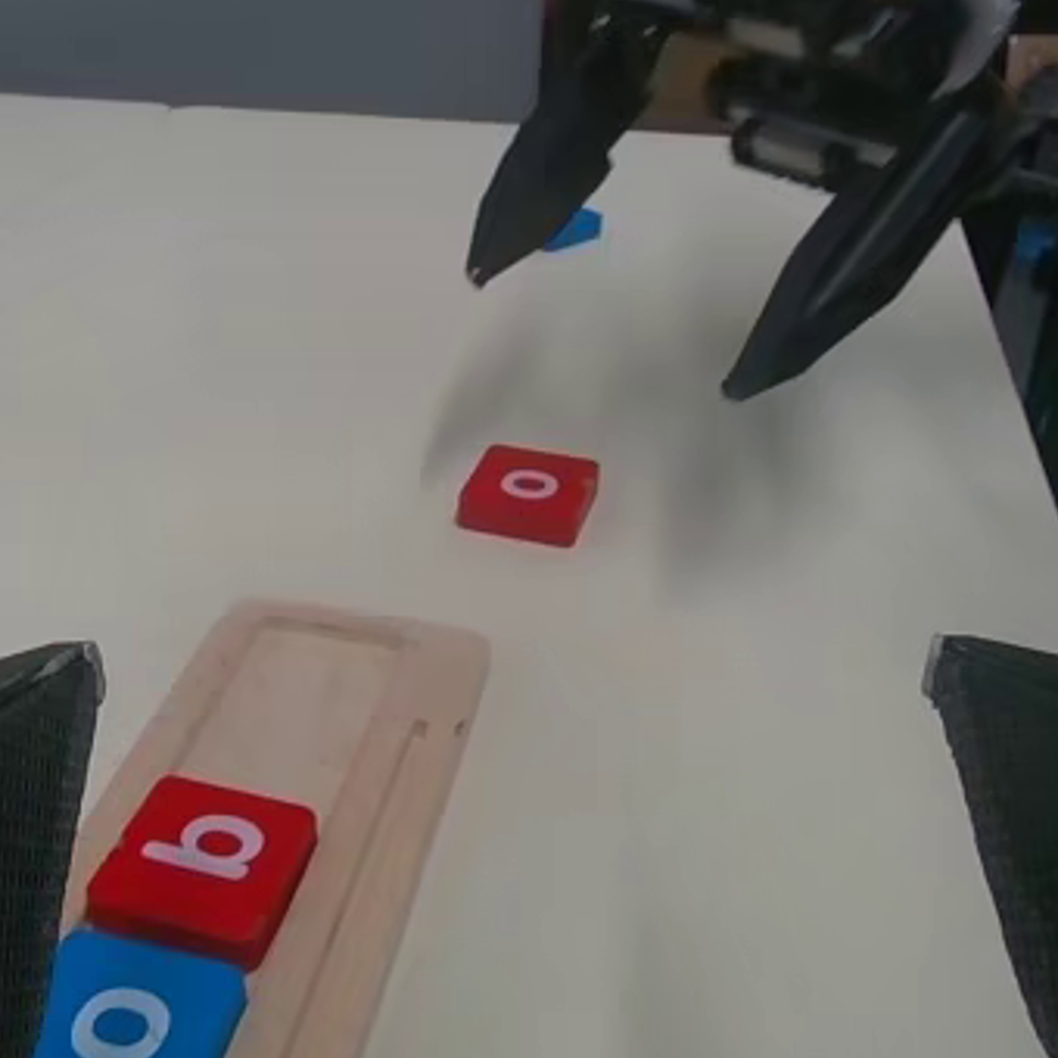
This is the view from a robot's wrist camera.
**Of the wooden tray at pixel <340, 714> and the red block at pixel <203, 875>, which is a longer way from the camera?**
The wooden tray is deeper.

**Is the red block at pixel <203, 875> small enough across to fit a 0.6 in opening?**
no

